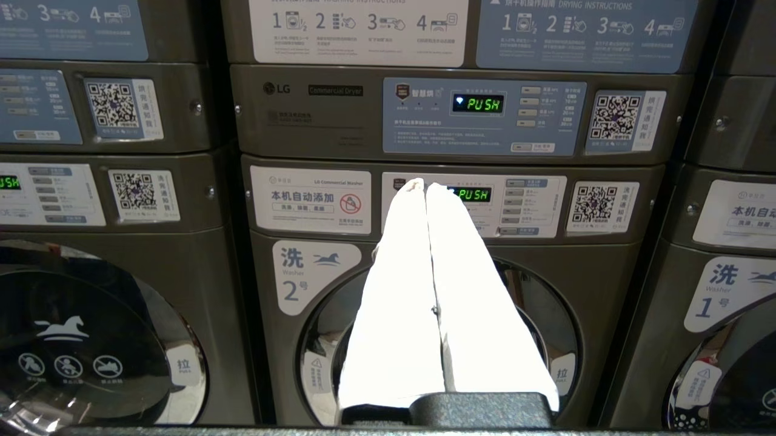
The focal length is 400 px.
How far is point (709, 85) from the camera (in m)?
0.582
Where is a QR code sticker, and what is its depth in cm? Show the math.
Position in the image: (615, 111)
Opposite edges: (614, 140), (617, 95)
Span in pixels = sqrt((617 - 614)^2 + (140 - 95)^2) = 45 px
Physical span ≈ 6.3 cm
Depth = focal length * physical span / span in pixels = 400 * 6.3 / 45 = 56.0 cm
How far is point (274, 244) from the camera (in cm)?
66.6
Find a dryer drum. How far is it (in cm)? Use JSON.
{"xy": [95, 336], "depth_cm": 76.8}
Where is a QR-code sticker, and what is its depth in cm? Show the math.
Position in the image: (143, 188)
Opposite edges: (114, 195), (175, 195)
Span in pixels = 175 - 114 = 61 px
Physical span ≈ 9.5 cm
Depth = focal length * physical span / span in pixels = 400 * 9.5 / 61 = 62.3 cm
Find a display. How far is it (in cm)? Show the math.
Position in the image: (475, 103)
Opposite edges: (453, 102), (503, 104)
Span in pixels = sqrt((503 - 453)^2 + (104 - 102)^2) = 50 px
Physical span ≈ 7.1 cm
Depth = focal length * physical span / span in pixels = 400 * 7.1 / 50 = 56.8 cm
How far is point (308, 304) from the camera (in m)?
0.708
